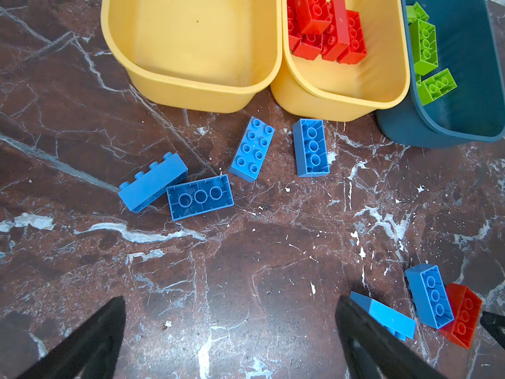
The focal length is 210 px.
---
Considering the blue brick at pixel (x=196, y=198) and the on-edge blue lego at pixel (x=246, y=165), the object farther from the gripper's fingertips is the on-edge blue lego.
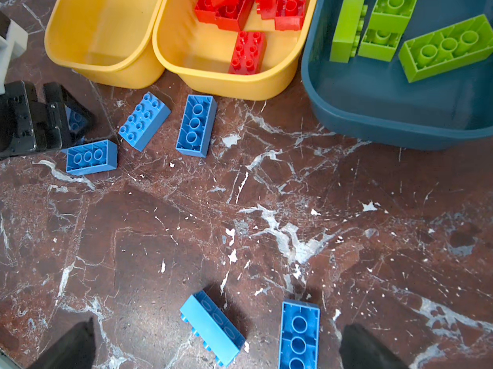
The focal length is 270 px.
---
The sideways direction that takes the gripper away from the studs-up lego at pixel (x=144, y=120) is right.
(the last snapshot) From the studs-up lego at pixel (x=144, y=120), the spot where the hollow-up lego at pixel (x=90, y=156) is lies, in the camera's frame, 7.3 cm left, 4.1 cm down and 1.5 cm forward.
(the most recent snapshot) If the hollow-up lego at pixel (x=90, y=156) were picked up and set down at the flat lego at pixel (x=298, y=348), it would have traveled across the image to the right.
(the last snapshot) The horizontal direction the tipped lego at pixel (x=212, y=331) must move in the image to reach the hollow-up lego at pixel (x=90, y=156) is left.
